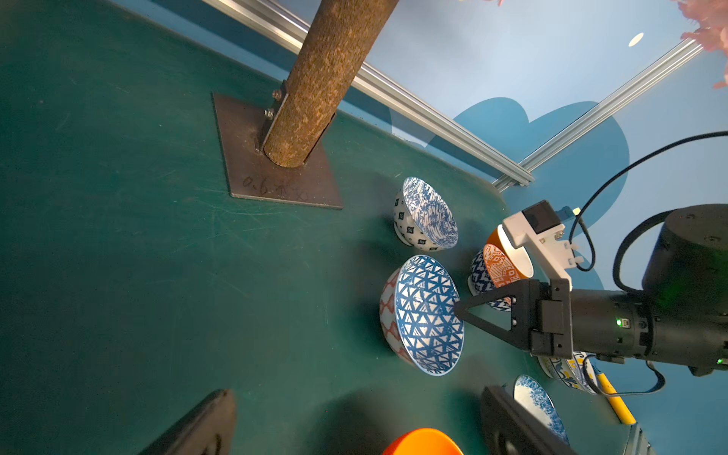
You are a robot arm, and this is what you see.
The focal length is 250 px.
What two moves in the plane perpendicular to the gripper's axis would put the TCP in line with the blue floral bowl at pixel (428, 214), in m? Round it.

0.11 m to the right; 0.06 m down.

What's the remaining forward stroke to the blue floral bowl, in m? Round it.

Approx. 0.33 m.

